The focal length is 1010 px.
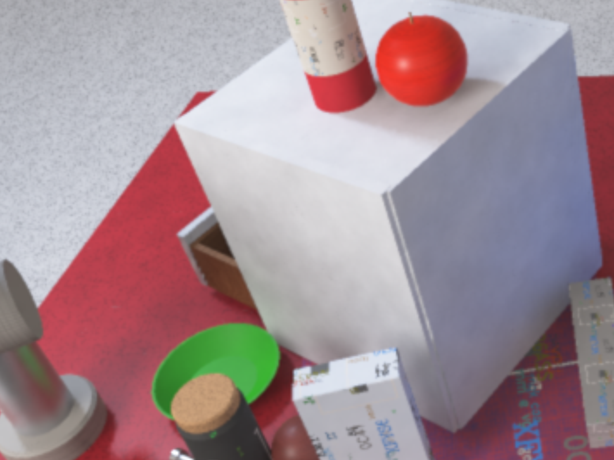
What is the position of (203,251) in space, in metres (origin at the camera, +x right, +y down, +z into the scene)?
(-0.120, 0.026, 1.210)

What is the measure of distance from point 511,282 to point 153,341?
0.469 m

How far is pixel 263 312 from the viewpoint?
1.140 m

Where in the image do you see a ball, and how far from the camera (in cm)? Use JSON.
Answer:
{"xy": [296, 453], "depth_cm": 96.1}

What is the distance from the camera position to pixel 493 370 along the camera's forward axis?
1007mm

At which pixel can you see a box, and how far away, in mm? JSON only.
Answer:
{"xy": [602, 365], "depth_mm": 954}

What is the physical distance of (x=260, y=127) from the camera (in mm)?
945

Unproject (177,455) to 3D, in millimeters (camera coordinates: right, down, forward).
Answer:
(-131, 232, 1062)

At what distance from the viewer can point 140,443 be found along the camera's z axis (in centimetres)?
111.6

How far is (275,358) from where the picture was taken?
3.673 ft

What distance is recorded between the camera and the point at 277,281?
106.0 cm

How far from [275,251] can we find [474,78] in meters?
0.266

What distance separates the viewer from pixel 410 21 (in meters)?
0.859

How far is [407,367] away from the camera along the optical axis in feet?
3.200
